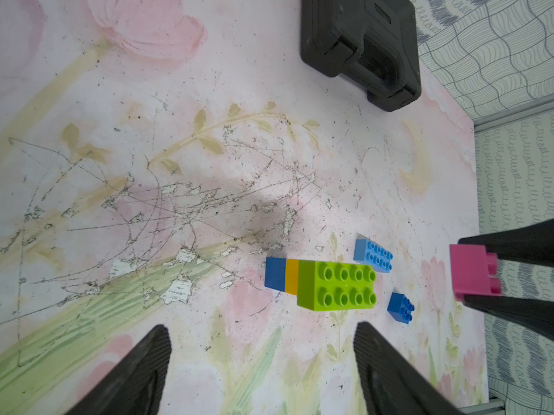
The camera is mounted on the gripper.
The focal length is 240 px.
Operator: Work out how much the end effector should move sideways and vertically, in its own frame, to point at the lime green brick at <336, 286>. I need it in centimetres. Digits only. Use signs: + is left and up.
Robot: (-5.3, -3.9)
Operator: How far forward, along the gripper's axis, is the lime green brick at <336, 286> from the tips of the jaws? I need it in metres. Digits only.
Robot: 0.065
